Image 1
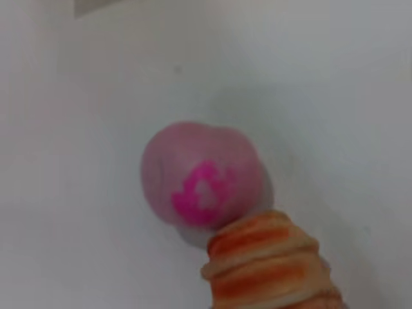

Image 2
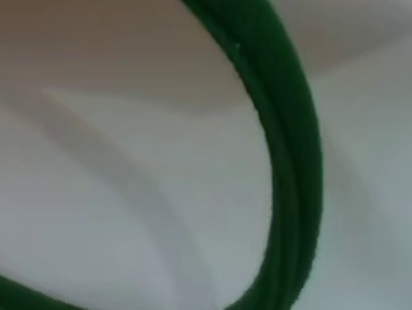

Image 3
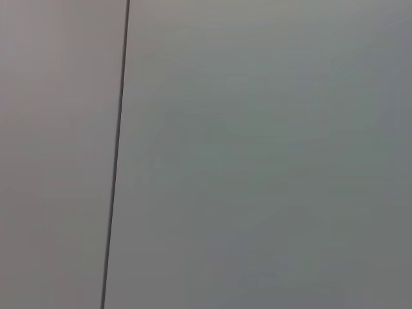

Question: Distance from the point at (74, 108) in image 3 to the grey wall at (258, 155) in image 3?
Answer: I'd say 19.8cm.

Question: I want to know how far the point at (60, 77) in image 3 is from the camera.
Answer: Roughly 41.7cm.

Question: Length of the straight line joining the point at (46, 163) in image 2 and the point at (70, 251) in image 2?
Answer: Best guess: 3.9cm.

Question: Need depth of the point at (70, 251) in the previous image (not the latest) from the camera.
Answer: 28.2cm.

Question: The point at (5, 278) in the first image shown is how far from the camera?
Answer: I'd say 25.9cm.

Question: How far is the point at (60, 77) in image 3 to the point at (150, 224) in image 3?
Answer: Close to 18.7cm.

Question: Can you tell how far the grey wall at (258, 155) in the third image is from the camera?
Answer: It's 35.0cm away.

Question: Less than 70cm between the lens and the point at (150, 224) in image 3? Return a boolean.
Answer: True

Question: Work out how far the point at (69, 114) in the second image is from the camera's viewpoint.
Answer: Maybe 32.4cm.

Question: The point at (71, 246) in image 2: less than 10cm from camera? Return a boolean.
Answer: False

